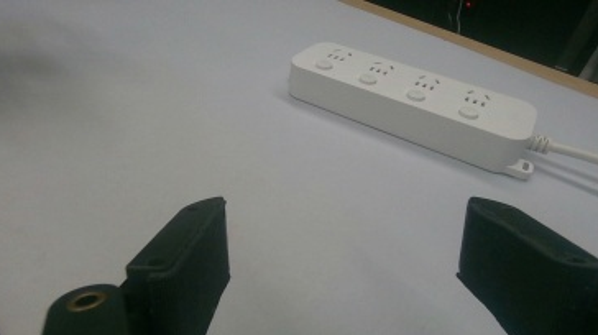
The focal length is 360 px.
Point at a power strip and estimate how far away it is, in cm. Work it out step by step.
Location: (444, 114)
Endpoints: (291, 64), (529, 143)
Size in the image = √((529 − 291)² + (143 − 64)²) = 251 px
Physical size ≈ 19.3 cm
Distance = focal length × physical size / size in the image = 360 × 19.3 / 251 = 27.7 cm
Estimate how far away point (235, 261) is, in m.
0.193
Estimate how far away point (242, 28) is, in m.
0.440
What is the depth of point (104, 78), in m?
0.325
